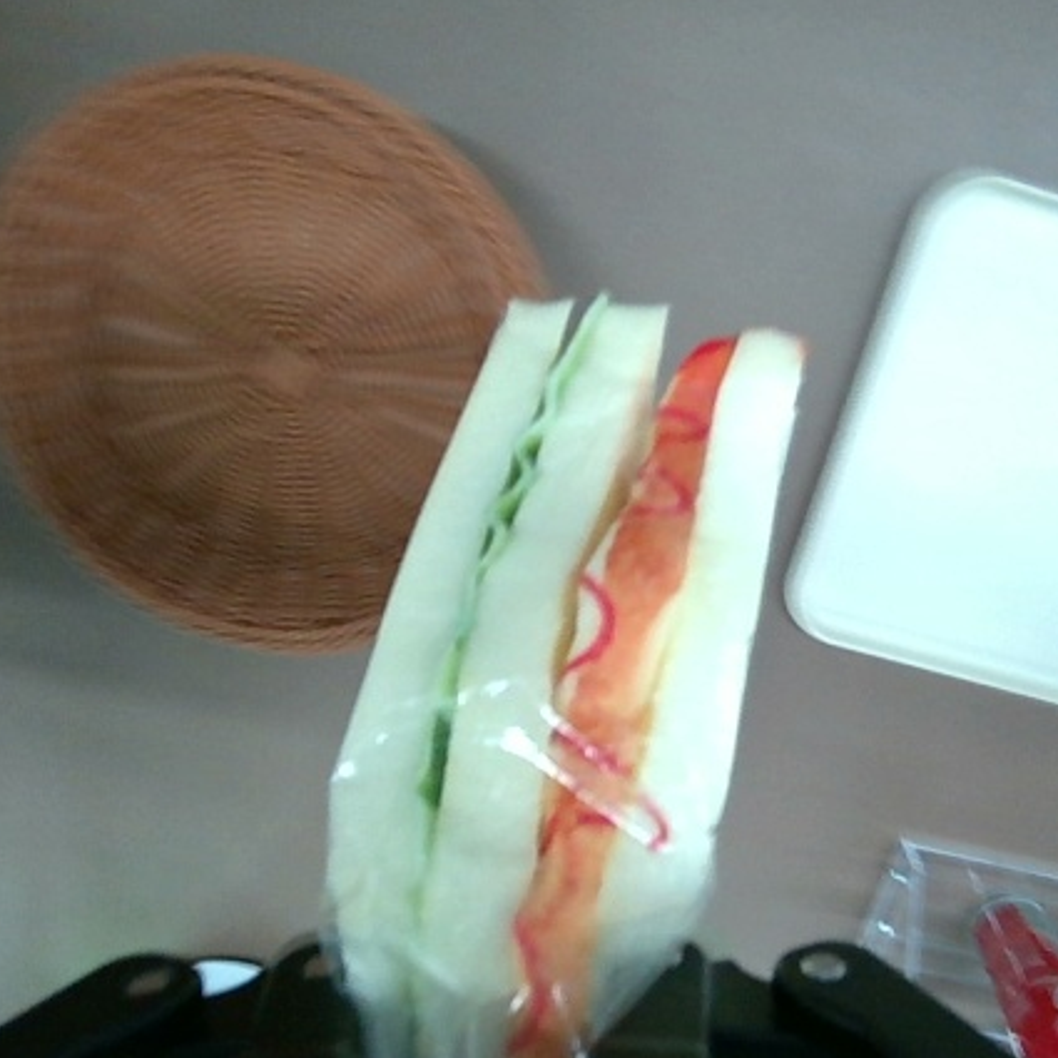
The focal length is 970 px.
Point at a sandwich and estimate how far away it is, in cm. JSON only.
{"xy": [533, 770], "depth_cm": 11.5}
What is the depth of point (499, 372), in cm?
15.8
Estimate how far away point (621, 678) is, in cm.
12.2
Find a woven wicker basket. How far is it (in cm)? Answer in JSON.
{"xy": [242, 277], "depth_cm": 50.3}
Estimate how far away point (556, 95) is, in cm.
47.8
